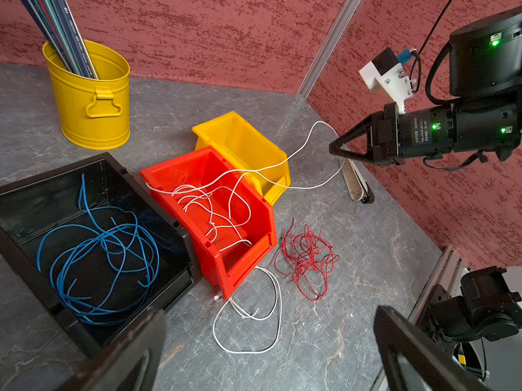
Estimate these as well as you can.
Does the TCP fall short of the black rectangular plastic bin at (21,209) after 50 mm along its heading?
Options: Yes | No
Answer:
Yes
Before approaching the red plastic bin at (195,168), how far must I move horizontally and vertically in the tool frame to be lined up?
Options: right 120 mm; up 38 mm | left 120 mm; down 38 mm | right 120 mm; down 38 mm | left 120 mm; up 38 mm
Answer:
left 120 mm; down 38 mm
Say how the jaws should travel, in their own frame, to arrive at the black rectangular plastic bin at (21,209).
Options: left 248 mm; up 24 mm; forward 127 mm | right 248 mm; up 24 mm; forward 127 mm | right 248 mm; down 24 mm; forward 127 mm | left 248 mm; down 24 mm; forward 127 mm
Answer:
left 248 mm; down 24 mm; forward 127 mm
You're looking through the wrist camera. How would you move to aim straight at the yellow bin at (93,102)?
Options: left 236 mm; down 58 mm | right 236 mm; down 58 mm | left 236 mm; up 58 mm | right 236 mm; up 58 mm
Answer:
left 236 mm; up 58 mm
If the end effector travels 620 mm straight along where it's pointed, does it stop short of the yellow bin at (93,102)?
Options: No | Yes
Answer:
No
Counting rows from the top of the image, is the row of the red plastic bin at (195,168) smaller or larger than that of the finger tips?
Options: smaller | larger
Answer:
smaller
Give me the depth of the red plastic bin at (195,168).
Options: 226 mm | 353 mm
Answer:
353 mm
